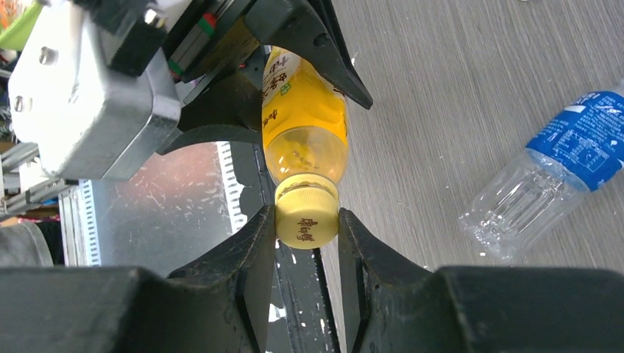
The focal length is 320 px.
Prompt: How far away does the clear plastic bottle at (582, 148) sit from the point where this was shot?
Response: About 26.1cm from the camera.

